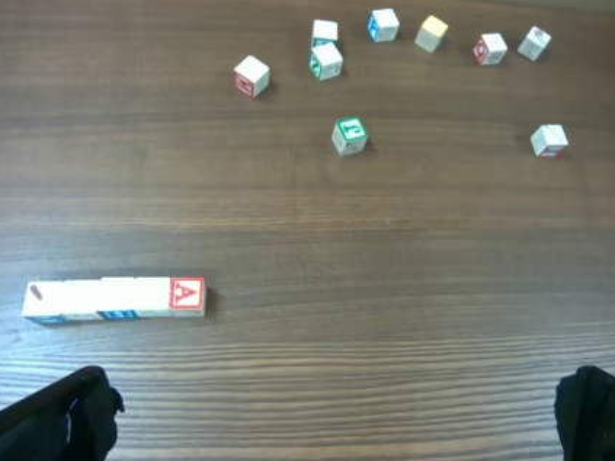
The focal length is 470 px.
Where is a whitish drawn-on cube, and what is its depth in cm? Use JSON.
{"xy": [250, 71], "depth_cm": 54.9}
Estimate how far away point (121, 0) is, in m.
0.596
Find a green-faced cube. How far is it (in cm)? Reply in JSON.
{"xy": [351, 135], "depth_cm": 53.7}
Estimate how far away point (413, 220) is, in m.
0.541
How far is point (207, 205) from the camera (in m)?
0.502
